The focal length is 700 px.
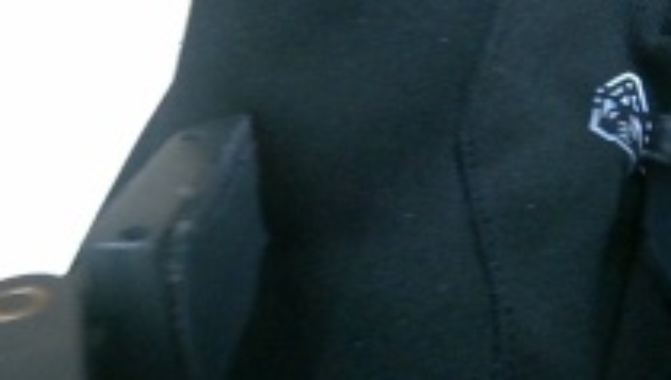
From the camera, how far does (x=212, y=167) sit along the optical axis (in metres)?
0.09

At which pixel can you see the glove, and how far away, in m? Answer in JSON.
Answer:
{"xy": [452, 119], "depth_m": 0.099}

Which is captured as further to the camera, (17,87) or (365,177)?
(17,87)

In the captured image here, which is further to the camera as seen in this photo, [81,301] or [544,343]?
[544,343]

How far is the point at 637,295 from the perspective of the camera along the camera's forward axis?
0.322ft

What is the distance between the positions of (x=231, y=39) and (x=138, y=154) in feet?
0.08

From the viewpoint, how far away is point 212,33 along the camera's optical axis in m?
0.10

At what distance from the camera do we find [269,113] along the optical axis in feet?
0.33

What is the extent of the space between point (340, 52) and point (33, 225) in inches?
2.32

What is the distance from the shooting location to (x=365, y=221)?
0.326 feet

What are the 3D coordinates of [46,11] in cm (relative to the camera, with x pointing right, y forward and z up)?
(-5.0, 12.6, 3.1)

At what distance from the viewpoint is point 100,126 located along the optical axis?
12.3 centimetres

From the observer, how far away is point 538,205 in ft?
0.32

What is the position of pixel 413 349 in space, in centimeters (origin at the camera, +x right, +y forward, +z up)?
(1.1, 9.5, -2.2)

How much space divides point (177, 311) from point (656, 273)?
6.7 cm

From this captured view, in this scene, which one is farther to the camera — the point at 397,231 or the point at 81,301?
the point at 397,231

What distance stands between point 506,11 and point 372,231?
3.7 centimetres

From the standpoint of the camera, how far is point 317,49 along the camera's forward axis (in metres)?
0.10
